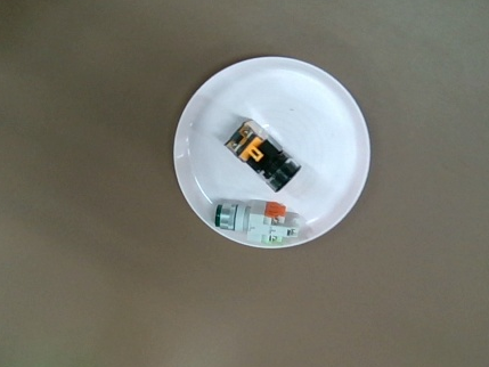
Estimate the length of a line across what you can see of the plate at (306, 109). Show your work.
Physical span ≈ 18.5 cm
Edge pixels: (173, 152), (369, 152)
Span in pixels = 369 - 173 = 196 px
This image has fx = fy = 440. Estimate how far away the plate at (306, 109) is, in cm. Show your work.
Depth = focal length · physical span / span in pixels = 440 · 18.5 / 196 = 41.5 cm
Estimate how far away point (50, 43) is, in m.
0.416
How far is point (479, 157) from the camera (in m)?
0.406
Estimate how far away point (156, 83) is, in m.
0.418
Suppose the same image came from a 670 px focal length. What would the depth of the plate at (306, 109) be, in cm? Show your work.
Depth = focal length · physical span / span in pixels = 670 · 18.5 / 196 = 63.2 cm
